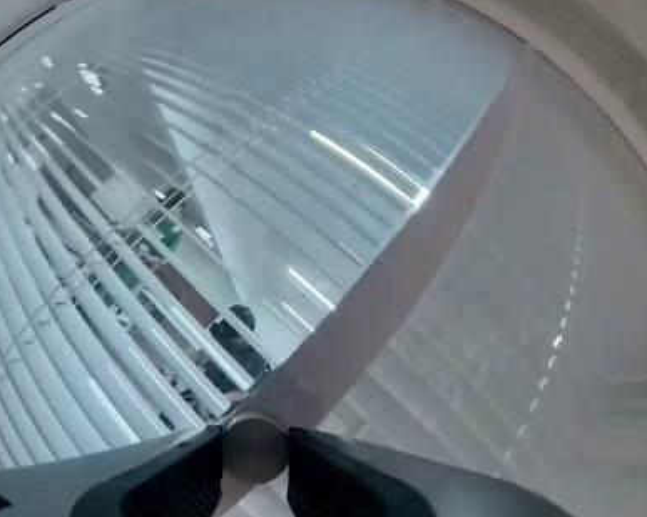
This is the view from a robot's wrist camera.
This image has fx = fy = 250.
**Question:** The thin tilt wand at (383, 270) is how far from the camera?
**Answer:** 14.3 centimeters

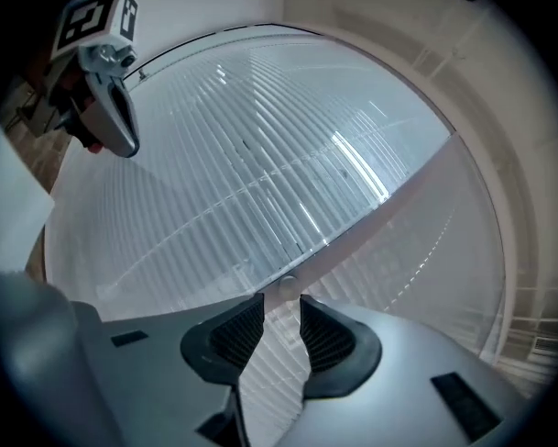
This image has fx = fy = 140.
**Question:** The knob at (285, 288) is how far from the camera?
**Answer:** 17.6 centimeters

